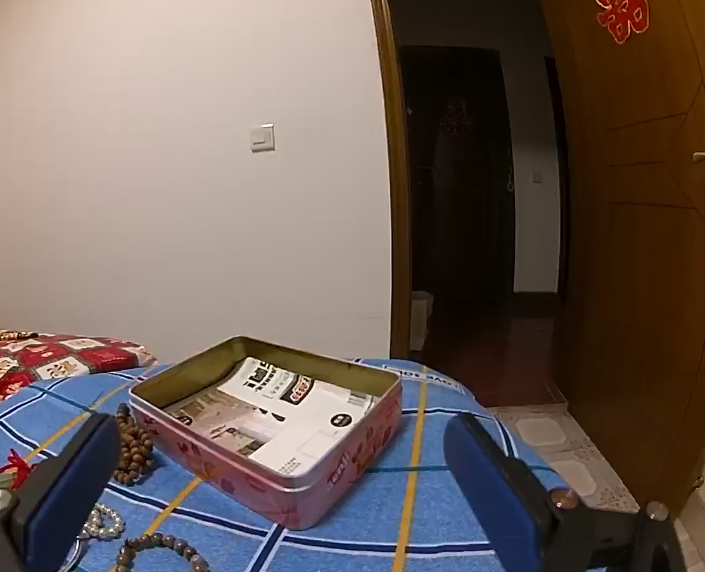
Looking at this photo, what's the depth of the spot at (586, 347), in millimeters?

About 1303 mm.

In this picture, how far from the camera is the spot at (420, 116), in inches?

104.1 in from the camera.

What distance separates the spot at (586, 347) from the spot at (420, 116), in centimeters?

Straight line: 201.3 cm.

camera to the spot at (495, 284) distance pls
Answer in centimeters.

Looks like 290.2 cm.

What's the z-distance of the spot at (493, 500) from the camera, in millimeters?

Close to 76 mm.

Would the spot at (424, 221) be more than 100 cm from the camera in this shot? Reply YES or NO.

YES.

